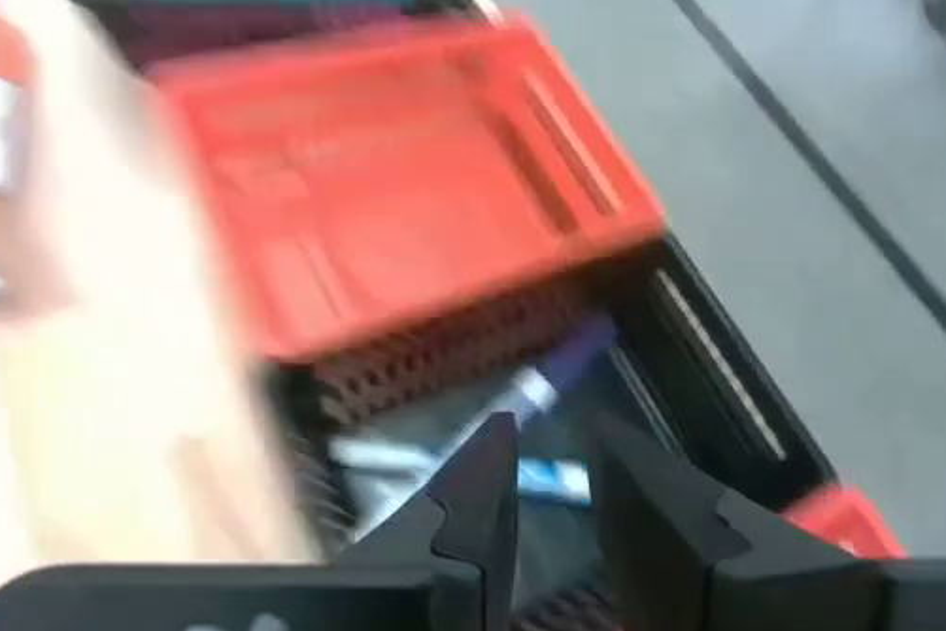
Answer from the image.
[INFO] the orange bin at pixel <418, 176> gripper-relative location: 0.045 m to the left / 0.022 m up / 0.190 m forward.
